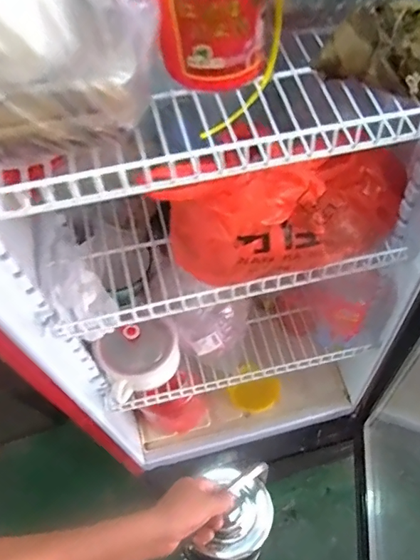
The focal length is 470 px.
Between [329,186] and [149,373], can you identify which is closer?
[329,186]

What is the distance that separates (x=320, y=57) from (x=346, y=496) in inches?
50.17

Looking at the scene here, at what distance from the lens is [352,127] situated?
17.81 inches

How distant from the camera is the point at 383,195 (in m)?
0.638

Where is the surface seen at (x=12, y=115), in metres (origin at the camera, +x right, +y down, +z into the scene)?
(-0.155, -0.126, 0.434)

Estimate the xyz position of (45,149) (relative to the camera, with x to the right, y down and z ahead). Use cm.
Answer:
(-14.0, -10.9, 46.4)

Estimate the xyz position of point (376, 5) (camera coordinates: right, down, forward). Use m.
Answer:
(0.181, -0.288, 0.546)

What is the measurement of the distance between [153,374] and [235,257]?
33.4 centimetres

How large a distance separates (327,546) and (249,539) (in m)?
0.831

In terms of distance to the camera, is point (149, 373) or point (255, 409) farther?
point (255, 409)

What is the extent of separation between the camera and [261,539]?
0.657 meters

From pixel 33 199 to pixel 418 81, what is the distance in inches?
14.68

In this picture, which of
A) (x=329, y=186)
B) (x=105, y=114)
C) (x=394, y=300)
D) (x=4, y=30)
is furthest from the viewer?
(x=394, y=300)

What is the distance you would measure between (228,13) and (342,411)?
95.1 cm

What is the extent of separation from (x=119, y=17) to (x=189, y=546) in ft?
2.132

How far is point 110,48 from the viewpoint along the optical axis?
1.429ft

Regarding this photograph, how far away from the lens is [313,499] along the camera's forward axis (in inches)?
54.76

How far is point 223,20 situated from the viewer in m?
0.477

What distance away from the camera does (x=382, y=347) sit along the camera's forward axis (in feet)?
2.807

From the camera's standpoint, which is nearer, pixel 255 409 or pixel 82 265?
pixel 82 265

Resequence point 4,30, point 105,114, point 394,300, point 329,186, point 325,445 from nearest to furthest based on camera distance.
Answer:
point 4,30, point 105,114, point 329,186, point 394,300, point 325,445

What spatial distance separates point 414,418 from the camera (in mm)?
1131

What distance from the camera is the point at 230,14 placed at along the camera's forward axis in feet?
1.558
